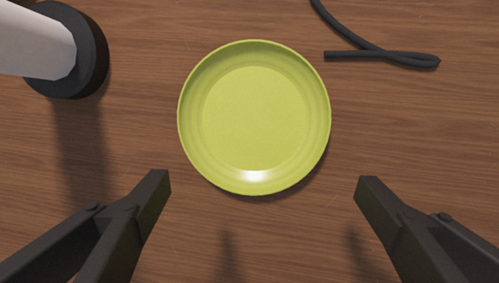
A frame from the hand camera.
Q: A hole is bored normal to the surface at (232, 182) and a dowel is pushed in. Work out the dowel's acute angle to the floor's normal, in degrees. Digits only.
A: 41
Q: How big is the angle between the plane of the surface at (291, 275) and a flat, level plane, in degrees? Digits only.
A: 0
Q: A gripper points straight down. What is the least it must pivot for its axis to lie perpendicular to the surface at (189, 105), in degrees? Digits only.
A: 37
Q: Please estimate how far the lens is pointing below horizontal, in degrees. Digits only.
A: 80
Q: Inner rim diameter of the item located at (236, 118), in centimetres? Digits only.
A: 13.4
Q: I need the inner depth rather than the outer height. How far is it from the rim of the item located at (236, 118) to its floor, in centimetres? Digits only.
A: 1.5
